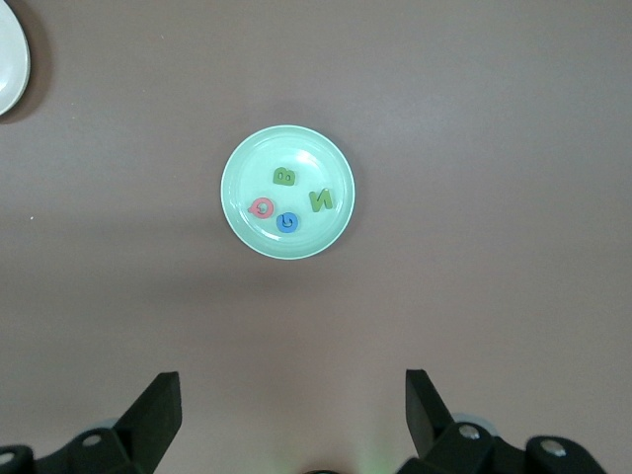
Not the length, the width: how wide is the mint green plate (metres)?
Answer: 0.197 meters
